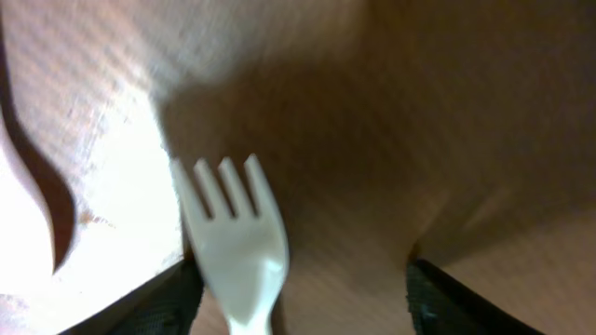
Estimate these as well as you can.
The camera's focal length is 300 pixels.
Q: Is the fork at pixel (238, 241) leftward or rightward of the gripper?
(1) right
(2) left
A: (2)
